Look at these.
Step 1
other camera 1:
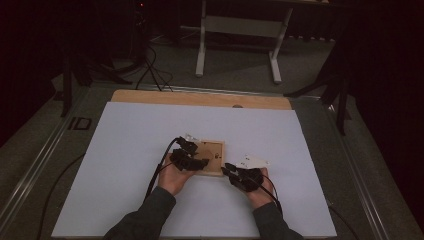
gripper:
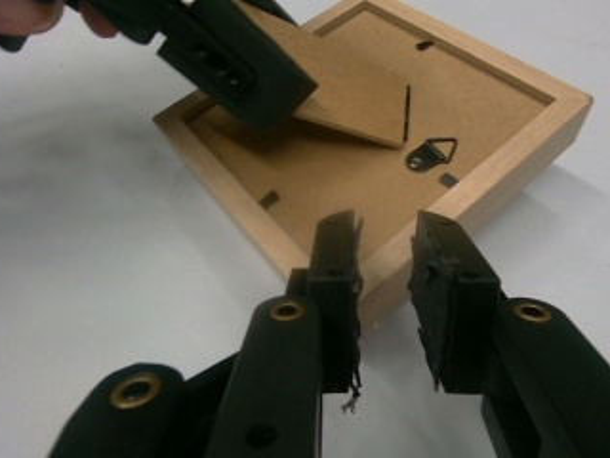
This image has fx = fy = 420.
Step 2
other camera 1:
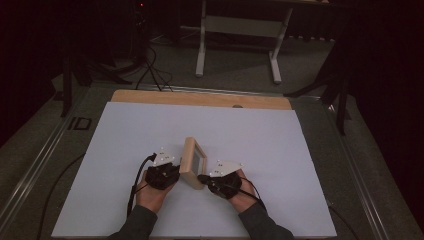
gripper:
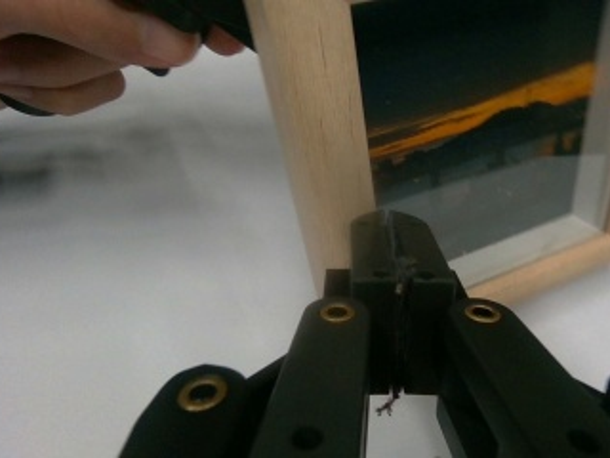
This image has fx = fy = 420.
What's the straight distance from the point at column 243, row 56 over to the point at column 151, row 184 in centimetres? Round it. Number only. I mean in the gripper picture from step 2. 11
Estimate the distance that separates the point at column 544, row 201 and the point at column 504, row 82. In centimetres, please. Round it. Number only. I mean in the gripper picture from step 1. 5
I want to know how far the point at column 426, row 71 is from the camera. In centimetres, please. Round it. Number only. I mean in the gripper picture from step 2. 11
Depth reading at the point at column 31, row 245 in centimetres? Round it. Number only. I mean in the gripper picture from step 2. 18
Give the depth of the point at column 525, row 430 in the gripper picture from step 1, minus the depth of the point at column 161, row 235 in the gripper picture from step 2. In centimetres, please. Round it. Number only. -12
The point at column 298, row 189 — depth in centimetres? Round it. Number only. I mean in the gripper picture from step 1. 15
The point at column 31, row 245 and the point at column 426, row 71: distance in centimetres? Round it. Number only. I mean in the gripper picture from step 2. 17
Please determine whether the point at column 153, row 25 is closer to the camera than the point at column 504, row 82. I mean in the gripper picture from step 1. yes
